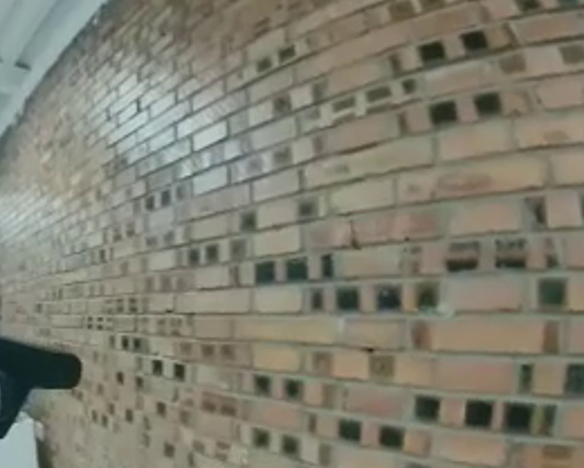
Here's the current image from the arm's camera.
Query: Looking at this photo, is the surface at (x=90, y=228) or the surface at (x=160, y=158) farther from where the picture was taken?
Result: the surface at (x=90, y=228)
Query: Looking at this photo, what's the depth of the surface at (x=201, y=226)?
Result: 33.1 in
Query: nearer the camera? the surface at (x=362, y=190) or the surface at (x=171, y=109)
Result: the surface at (x=362, y=190)
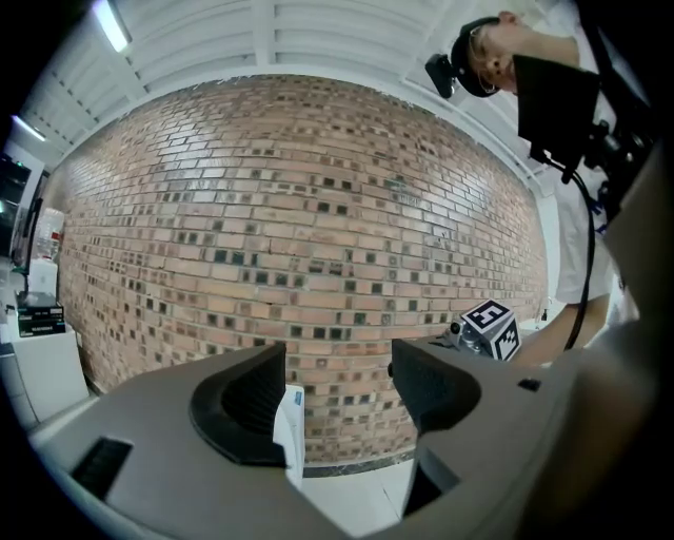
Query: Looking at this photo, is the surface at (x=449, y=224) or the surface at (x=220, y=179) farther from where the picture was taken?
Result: the surface at (x=449, y=224)
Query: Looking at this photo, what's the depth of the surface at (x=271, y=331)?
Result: 20.9 in
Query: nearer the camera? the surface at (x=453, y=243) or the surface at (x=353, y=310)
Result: the surface at (x=353, y=310)
